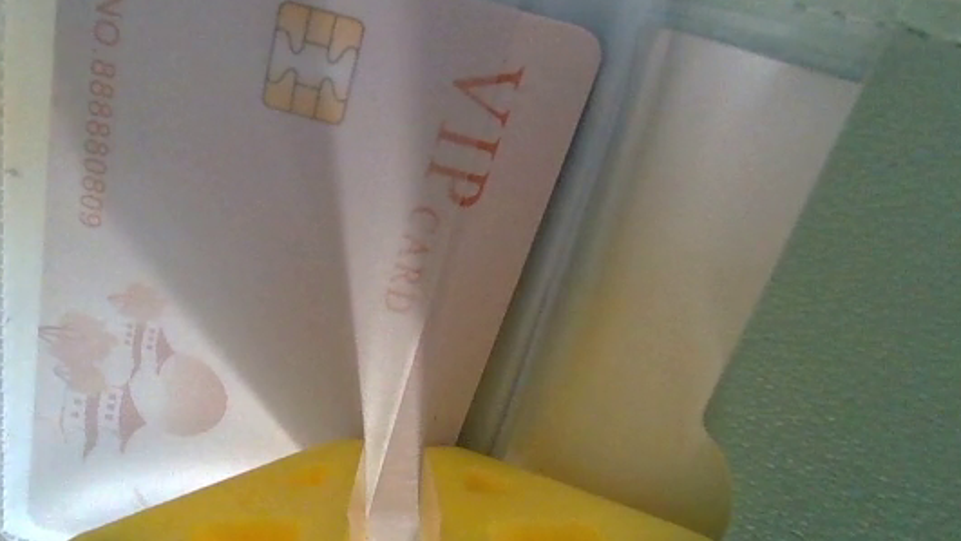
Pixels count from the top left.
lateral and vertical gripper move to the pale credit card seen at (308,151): Left 1.1 centimeters, then up 4.3 centimeters
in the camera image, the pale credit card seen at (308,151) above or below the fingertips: Above
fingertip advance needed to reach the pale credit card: 0.8 centimeters
